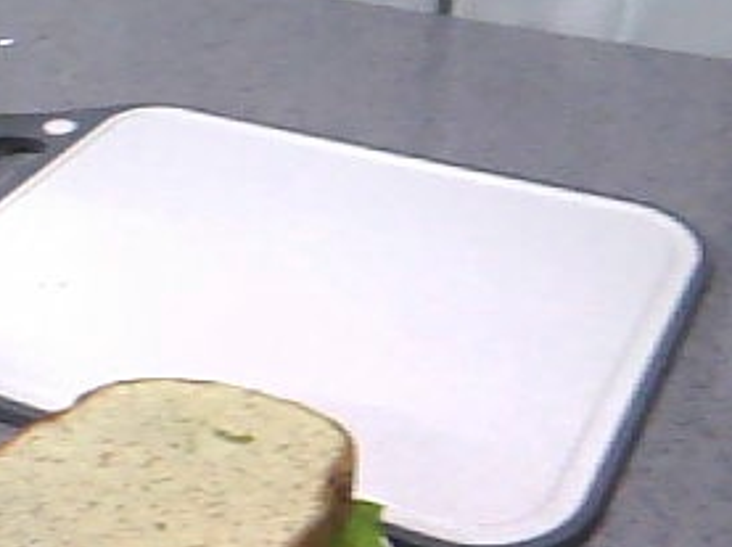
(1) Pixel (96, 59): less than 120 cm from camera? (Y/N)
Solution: Y
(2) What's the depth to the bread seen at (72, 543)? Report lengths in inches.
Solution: About 13.3 in from the camera.
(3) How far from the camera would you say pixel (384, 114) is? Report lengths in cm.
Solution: Close to 69.5 cm.
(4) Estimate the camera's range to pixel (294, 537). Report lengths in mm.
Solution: 333 mm, roughly.
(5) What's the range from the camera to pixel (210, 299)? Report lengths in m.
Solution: 0.537 m, roughly.
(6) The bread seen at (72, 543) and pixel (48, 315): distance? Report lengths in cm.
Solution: Estimated: 20.2 cm.
